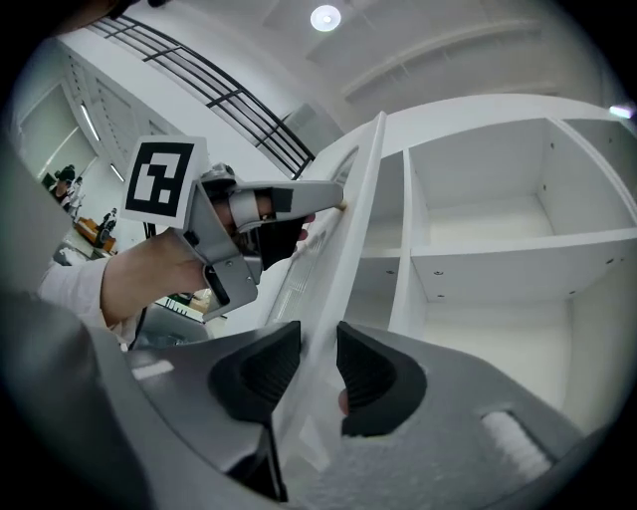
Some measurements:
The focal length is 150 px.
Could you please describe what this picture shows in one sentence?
A gripper with black fingertips holds the edge of a white panel beside empty white shelves, while a hand wearing another gripper device with a black-and-white marker touches the same panel.
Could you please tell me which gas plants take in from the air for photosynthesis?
Plants take in carbon dioxide for photosynthesis.
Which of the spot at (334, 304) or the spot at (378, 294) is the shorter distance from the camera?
the spot at (334, 304)
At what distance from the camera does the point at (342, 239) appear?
14.0 centimeters
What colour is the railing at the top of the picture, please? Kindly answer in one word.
Black
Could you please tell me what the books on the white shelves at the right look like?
There are no books; the shelves are empty.
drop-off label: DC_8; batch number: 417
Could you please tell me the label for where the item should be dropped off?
The drop-off label is DC_8.
